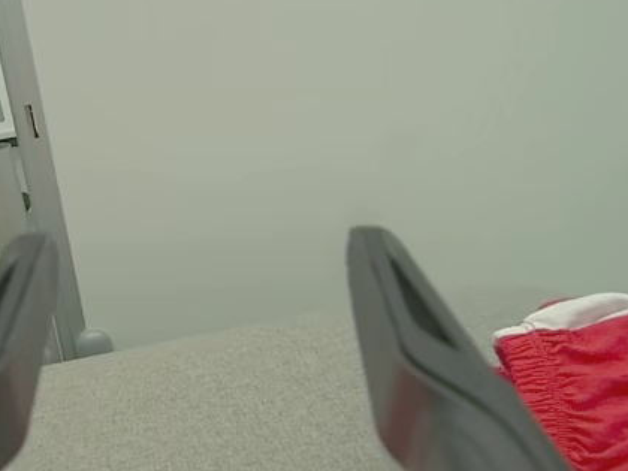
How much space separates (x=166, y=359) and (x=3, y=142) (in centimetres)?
34.8

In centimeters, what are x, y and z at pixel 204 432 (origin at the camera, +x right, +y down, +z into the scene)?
(-6.1, 10.8, 40.5)

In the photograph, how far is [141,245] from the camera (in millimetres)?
788

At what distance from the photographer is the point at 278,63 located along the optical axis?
0.765 m

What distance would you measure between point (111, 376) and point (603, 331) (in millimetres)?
289

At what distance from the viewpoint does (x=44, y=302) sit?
3.74 inches

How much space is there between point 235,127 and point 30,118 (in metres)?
0.214

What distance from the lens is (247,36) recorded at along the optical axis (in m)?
0.746

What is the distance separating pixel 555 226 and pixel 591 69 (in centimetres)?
18.3

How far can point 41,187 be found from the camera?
0.735 m

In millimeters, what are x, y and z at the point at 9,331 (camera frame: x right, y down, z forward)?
(-36, 12, 84)

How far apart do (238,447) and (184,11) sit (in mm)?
477

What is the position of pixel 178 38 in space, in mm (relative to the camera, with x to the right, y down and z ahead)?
(-136, -199, 726)

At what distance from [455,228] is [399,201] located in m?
0.077

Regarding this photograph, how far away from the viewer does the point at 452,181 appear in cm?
86.7

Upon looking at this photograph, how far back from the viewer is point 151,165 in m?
0.762

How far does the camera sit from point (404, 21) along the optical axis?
0.789 meters

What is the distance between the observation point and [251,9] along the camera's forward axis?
2.421 ft
